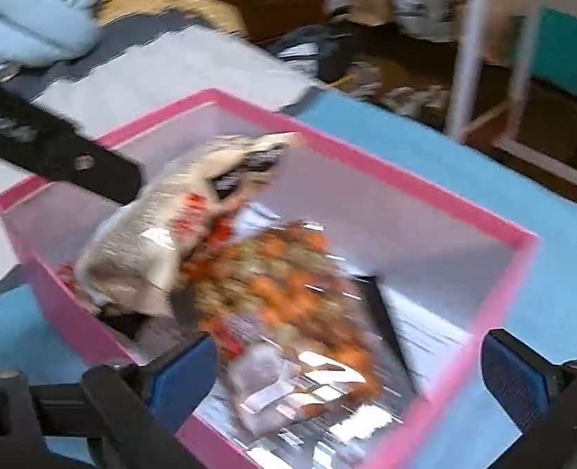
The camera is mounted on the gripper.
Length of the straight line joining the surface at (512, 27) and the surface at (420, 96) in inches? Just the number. 13.5
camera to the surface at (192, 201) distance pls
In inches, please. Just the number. 12.2
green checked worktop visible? No
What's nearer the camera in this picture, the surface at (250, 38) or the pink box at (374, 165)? pink box at (374, 165)
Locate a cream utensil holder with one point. Not in view
